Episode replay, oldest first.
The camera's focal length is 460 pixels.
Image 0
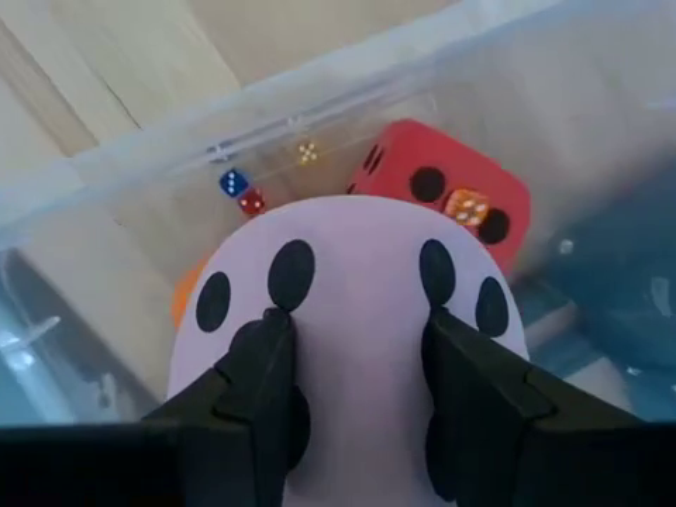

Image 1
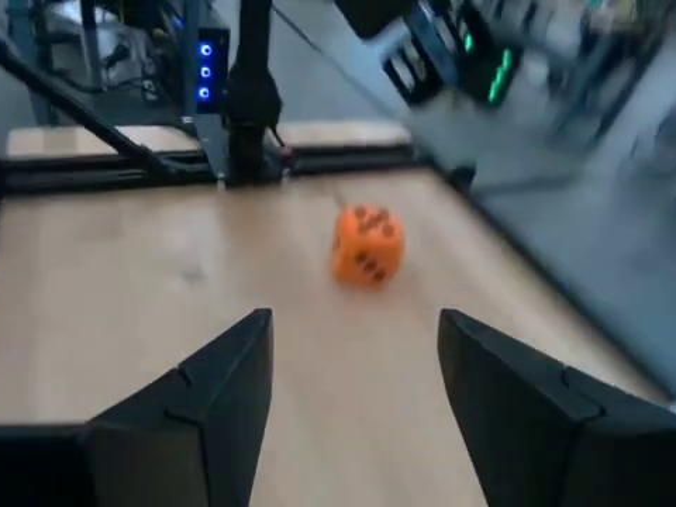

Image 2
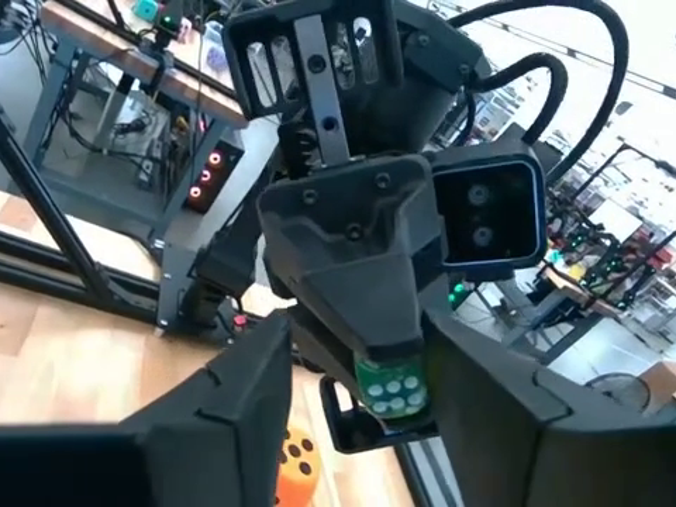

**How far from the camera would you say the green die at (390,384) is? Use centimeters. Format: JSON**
{"estimate_cm": 12.1}

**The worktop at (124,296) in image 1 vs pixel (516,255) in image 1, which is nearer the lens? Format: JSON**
{"estimate": "worktop at (124,296) in image 1"}

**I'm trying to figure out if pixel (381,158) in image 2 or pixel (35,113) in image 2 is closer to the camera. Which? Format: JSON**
{"estimate": "pixel (381,158) in image 2"}

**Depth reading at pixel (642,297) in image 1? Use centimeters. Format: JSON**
{"estimate_cm": 227.2}

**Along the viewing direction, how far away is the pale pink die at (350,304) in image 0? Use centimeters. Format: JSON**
{"estimate_cm": 9.9}

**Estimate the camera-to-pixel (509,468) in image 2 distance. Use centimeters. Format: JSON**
{"estimate_cm": 7.0}

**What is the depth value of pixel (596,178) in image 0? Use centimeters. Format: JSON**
{"estimate_cm": 30.4}

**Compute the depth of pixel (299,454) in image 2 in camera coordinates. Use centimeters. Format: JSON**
{"estimate_cm": 53.4}

